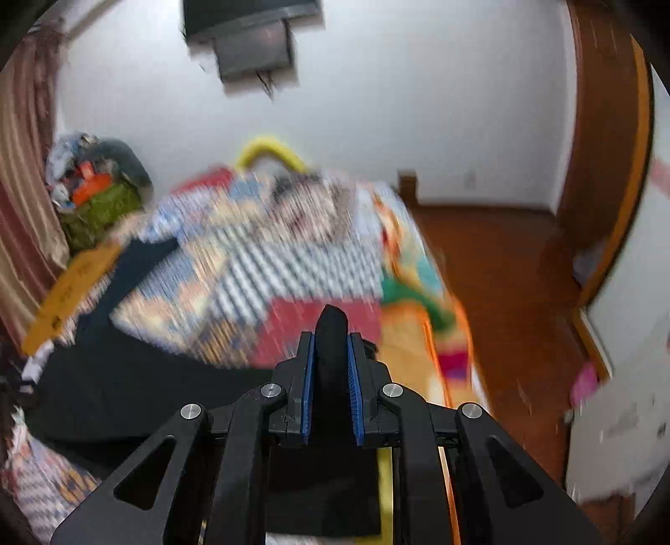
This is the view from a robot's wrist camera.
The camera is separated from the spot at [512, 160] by 127.4 centimeters.
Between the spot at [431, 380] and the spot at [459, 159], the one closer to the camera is the spot at [431, 380].
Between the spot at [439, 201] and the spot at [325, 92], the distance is 97.9 centimeters.
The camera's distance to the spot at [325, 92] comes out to 109.1 centimeters.
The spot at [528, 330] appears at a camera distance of 89.6 centimeters.
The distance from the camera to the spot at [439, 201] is 152.6 centimeters.
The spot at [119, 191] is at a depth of 118.6 centimeters.
